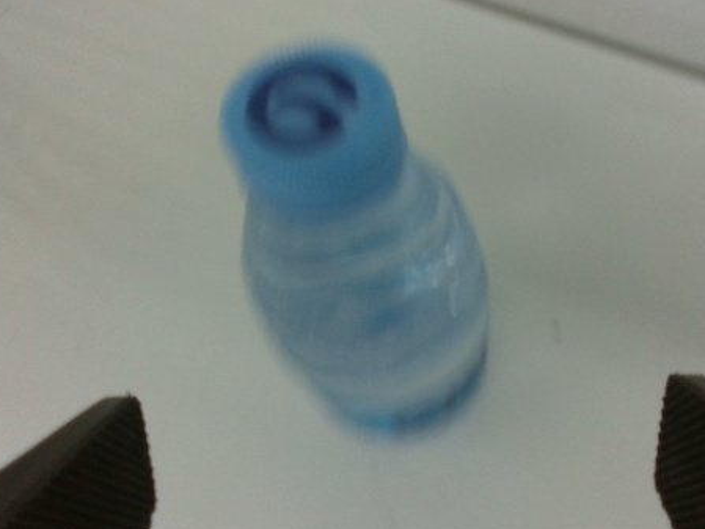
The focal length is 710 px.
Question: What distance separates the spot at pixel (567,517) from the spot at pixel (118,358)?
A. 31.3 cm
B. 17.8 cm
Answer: B

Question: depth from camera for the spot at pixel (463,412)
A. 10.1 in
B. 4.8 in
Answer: A

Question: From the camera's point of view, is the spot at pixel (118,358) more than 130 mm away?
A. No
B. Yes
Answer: B

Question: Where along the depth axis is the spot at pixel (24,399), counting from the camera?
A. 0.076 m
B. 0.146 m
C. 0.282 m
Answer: C

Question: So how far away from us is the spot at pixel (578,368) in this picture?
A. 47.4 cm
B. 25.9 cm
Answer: B

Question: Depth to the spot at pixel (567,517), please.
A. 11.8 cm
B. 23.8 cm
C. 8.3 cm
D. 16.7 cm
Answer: B

